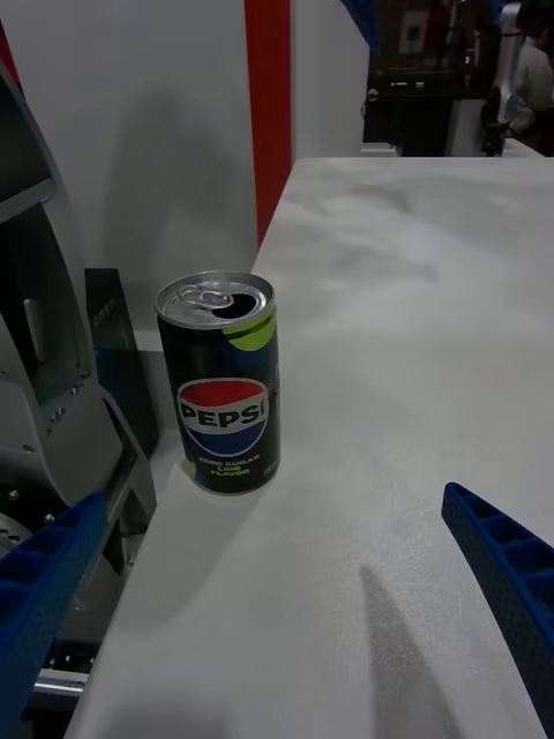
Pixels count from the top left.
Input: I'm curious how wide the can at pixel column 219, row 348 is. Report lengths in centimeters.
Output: Approximately 4.8 cm
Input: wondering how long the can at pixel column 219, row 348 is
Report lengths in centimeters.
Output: Approximately 10.9 cm
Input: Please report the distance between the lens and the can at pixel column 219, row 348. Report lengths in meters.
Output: Approximately 0.180 m
